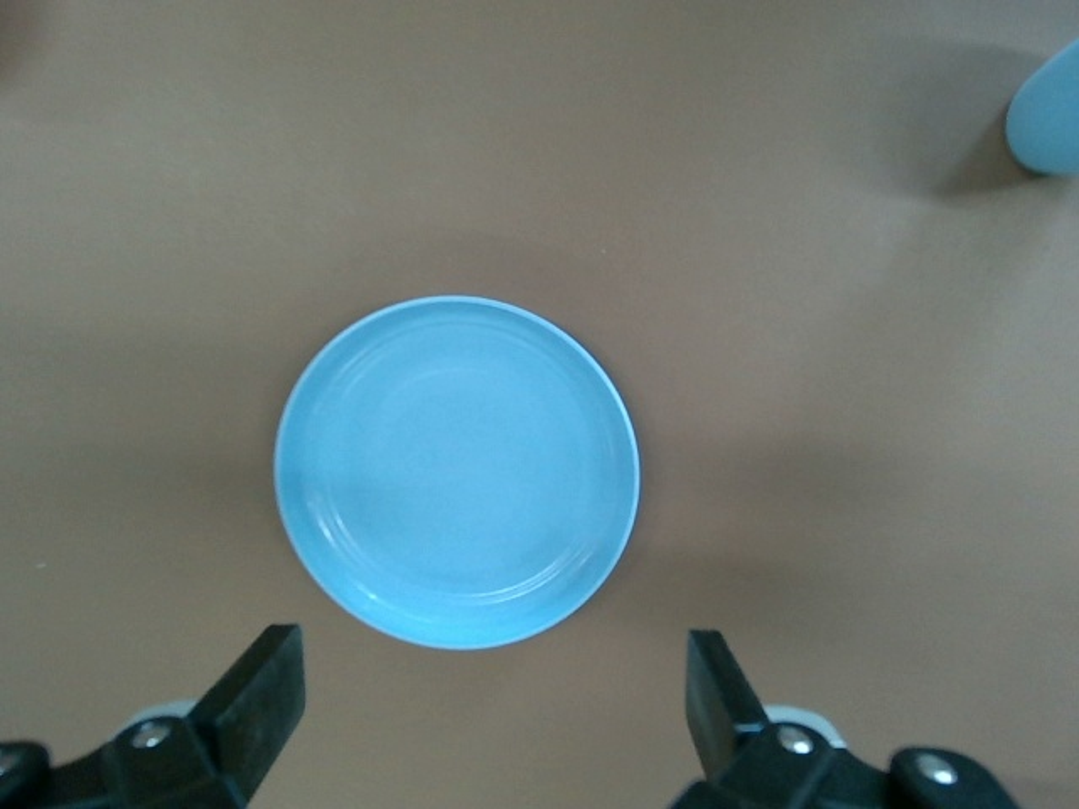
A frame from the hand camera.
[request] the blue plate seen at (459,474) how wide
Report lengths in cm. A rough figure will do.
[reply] Approximately 20 centimetres
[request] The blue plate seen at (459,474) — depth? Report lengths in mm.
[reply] Approximately 374 millimetres
